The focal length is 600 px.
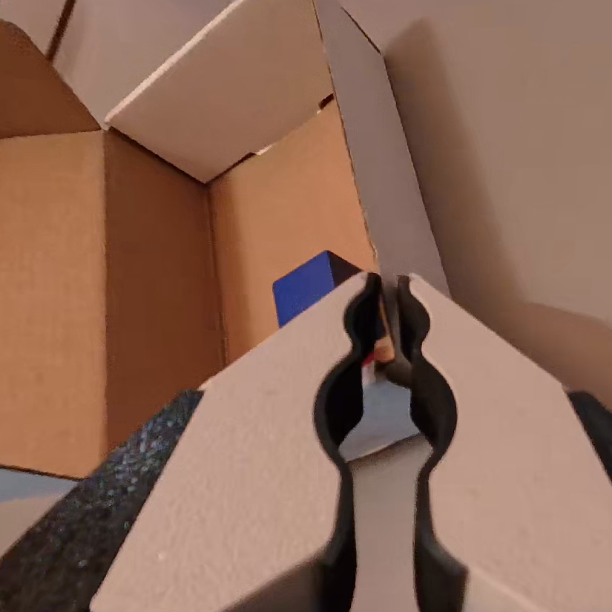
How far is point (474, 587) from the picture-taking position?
0.210ft

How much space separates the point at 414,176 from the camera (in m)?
0.21

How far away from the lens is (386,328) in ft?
0.46

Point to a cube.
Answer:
[305,286]

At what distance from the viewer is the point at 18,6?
0.57 meters

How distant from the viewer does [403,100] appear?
0.23m

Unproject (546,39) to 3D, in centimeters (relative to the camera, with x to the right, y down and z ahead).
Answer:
(8.2, -8.8, 19.5)

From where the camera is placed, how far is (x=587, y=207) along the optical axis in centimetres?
16.8

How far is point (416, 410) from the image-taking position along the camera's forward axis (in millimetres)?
105

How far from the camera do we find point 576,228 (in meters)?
0.17
